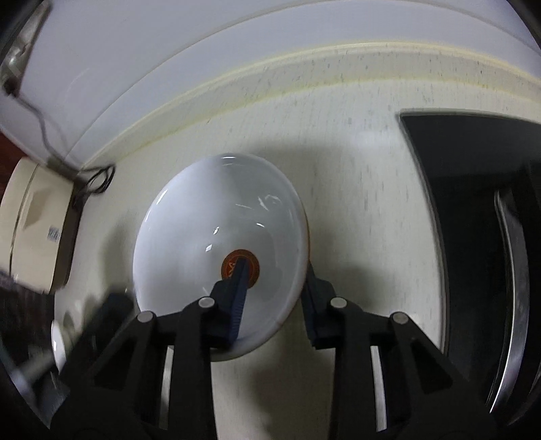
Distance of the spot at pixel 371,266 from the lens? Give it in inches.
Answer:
4.5 in.
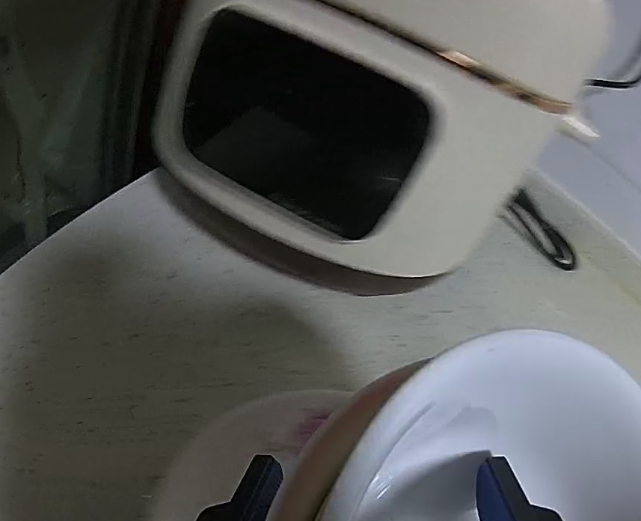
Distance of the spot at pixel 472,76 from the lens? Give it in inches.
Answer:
6.2 in.
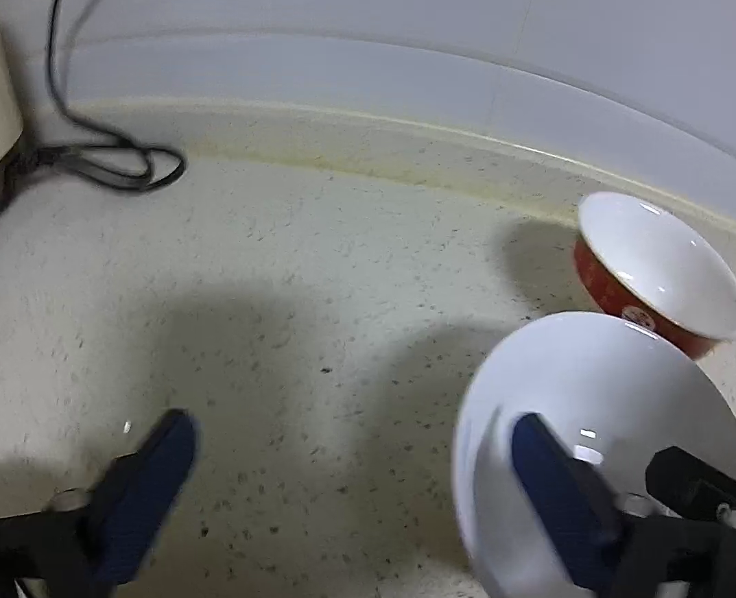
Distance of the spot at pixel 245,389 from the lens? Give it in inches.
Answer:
6.1 in.
